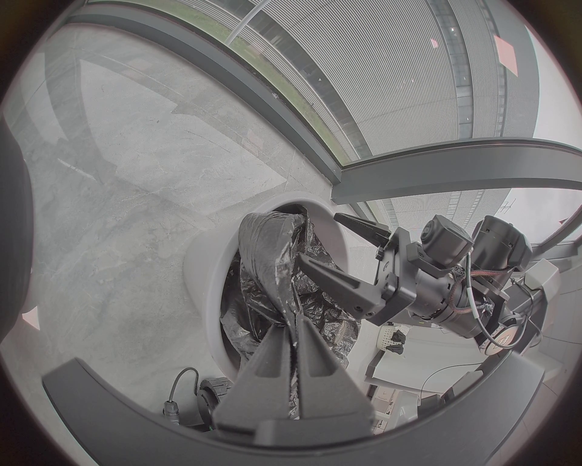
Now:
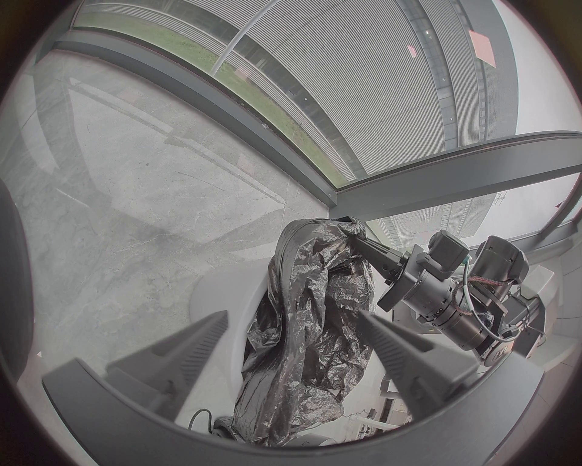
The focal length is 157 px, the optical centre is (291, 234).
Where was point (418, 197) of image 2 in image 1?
[422, 181]
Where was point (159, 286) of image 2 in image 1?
[159, 237]
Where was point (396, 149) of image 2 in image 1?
[404, 132]
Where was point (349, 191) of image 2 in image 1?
[353, 170]
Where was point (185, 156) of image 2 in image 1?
[194, 117]
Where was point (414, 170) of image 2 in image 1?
[421, 154]
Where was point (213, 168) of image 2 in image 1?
[221, 130]
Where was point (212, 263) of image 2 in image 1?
[212, 219]
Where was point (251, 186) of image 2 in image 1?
[257, 152]
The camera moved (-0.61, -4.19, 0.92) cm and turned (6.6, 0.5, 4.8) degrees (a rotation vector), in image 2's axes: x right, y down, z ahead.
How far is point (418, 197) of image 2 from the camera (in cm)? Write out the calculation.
Same point in image 1: (422, 181)
Lens distortion: too large to triangulate
Estimated depth ≈ 45.0 cm
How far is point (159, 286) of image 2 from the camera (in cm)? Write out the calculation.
Same point in image 1: (159, 237)
Lens distortion: too large to triangulate
Estimated depth ≈ 22.5 cm
